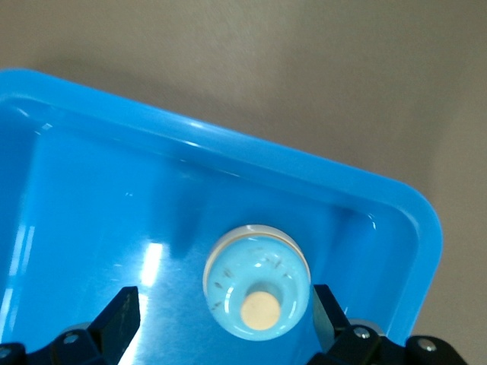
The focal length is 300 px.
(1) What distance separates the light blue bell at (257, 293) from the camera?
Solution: 146 millimetres
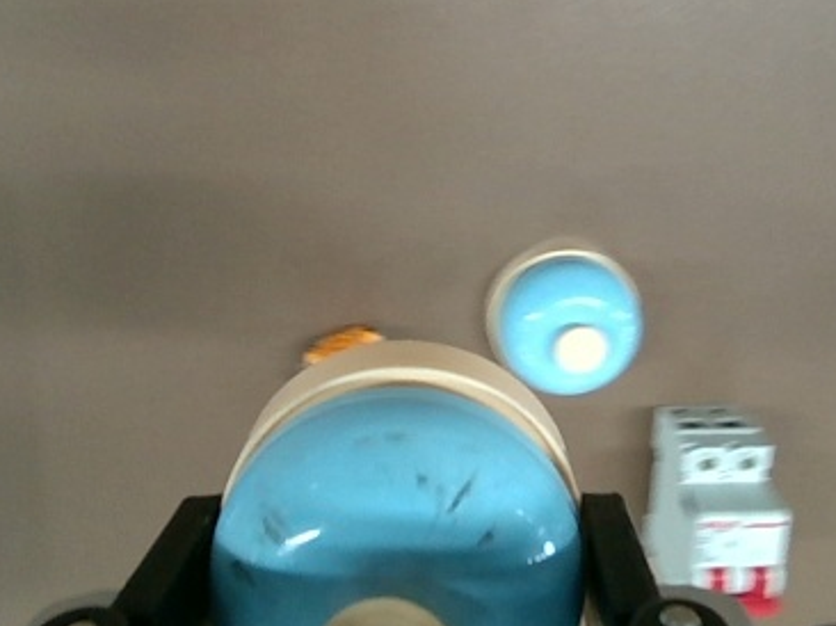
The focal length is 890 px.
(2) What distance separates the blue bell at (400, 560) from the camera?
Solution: 120 millimetres
